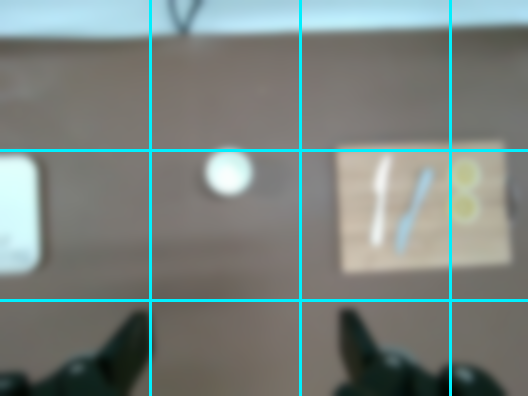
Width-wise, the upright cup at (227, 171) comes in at 7.7 centimeters.
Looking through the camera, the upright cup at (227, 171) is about 55.6 centimeters away.
